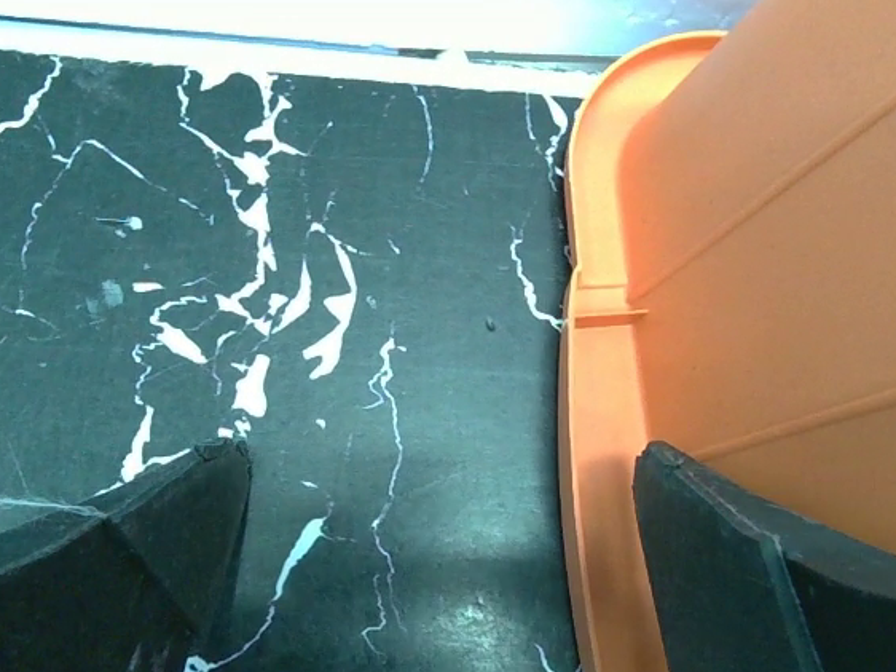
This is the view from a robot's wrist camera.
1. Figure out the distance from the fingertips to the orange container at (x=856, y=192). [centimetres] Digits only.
9.4
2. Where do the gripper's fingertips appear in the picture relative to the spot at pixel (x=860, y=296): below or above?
below
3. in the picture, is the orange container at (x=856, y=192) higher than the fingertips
yes
